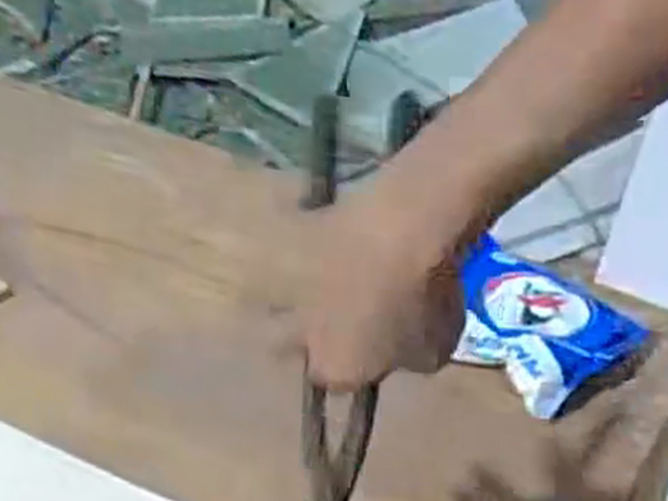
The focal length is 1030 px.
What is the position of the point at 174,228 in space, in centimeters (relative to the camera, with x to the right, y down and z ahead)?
(-14.6, -2.1, 95.8)

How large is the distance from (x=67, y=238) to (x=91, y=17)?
1992mm

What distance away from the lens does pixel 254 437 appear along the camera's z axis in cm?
76.9

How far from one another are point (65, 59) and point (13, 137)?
1.804 meters

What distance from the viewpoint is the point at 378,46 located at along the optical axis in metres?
2.765

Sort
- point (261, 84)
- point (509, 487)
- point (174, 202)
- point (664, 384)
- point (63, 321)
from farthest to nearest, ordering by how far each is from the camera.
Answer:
point (261, 84)
point (174, 202)
point (63, 321)
point (664, 384)
point (509, 487)

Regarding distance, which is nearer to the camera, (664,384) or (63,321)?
(664,384)

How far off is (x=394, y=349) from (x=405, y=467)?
26.7 cm

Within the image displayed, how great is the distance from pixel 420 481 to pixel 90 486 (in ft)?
0.723

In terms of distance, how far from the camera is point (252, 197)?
982 mm

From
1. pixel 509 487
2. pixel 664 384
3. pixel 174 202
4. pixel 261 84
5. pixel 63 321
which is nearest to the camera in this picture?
pixel 509 487

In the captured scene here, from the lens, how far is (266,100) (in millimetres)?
2668

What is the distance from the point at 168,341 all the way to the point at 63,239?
0.178 metres

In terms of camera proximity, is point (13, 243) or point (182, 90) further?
point (182, 90)

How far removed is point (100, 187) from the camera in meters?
1.029

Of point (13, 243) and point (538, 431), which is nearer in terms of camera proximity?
point (538, 431)

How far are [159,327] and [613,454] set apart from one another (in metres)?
0.373

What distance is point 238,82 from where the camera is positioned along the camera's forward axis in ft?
8.783

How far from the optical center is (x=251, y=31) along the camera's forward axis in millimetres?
2662

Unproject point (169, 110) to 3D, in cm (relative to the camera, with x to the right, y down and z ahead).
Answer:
(-43.0, -36.7, 273.2)

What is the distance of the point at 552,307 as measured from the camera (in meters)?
0.817

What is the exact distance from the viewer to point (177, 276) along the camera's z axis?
89.1cm

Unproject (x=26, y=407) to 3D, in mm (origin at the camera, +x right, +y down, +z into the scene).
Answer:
(-234, 120, 798)
